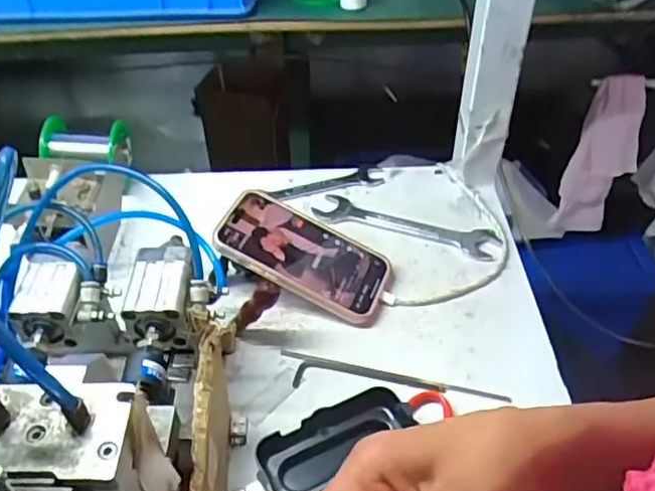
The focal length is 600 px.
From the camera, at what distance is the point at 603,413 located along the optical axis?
29.4 centimetres

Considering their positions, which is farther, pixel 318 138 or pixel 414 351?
pixel 318 138

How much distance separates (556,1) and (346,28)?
0.215 metres

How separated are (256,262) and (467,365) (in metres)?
0.189

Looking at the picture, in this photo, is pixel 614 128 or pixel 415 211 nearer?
pixel 415 211

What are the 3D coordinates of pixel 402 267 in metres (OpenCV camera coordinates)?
(0.068, 0.020, 0.550)

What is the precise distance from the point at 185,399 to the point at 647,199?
868 millimetres

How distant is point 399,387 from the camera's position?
458 millimetres

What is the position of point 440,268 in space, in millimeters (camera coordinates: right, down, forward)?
(102, 21, 552)

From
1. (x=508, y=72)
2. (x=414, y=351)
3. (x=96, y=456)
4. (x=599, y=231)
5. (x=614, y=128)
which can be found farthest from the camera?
(x=599, y=231)

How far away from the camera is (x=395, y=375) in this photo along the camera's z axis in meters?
0.471

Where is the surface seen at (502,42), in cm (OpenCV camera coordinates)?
(15.2, -17.7, 53.5)

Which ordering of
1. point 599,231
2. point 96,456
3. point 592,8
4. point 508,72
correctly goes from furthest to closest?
point 599,231, point 592,8, point 508,72, point 96,456

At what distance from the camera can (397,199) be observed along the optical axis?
0.622 m

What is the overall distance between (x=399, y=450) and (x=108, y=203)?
1.575 ft

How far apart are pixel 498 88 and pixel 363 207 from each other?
0.170 meters

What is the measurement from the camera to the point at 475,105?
0.575 m

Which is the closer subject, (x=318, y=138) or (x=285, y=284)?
(x=285, y=284)

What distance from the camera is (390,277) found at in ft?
1.757

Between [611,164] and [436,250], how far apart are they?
0.481 meters

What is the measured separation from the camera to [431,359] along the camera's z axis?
0.482m

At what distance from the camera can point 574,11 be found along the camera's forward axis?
0.621 meters

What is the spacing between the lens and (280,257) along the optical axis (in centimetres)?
51.2
